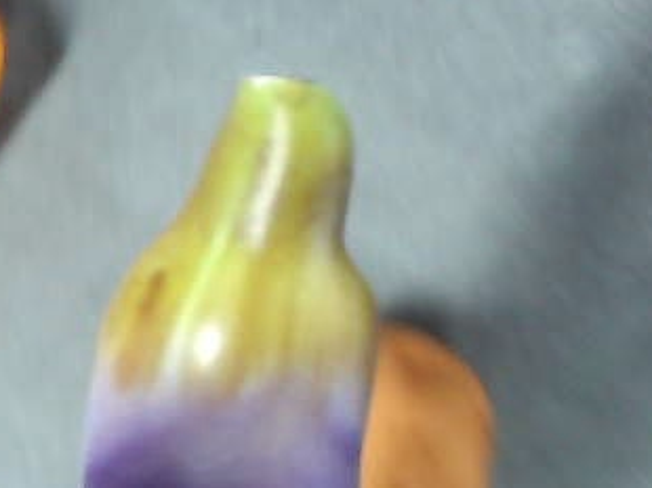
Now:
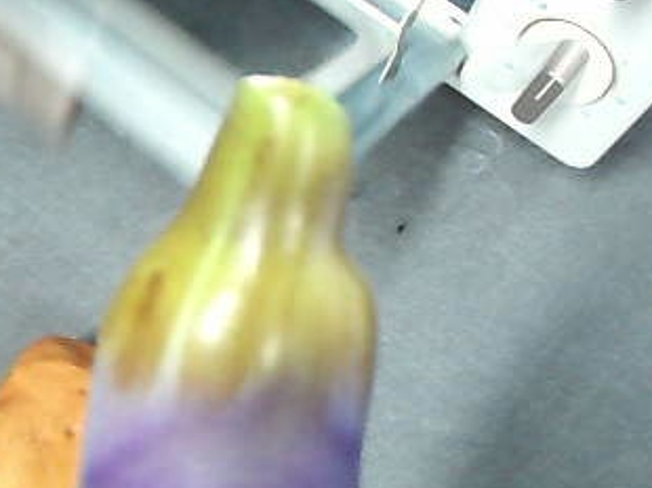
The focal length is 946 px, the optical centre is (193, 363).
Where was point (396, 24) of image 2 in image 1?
out of view
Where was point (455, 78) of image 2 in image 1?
out of view
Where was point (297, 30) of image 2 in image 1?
out of view
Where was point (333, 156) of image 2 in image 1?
moved
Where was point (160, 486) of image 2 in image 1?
moved
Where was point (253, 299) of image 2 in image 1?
moved
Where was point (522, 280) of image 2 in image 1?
out of view
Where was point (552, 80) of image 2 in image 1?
out of view
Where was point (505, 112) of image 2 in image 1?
out of view
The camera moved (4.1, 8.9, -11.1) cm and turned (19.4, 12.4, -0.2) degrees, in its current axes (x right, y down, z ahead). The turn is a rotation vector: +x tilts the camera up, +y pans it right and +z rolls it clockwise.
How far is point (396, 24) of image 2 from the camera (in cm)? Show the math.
Match in image 1: out of view, so can't triangulate
Estimated depth ~ 38.7 cm
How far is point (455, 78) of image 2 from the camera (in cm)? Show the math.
Match in image 1: out of view, so can't triangulate
Estimated depth ~ 38.8 cm
